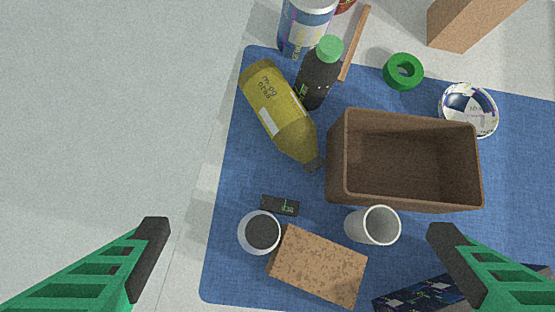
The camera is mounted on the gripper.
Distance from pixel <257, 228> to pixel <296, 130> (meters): 0.16
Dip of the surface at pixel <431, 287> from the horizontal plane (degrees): 90
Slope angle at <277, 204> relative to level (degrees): 0
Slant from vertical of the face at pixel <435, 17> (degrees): 0
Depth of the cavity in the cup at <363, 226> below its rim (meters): 0.07
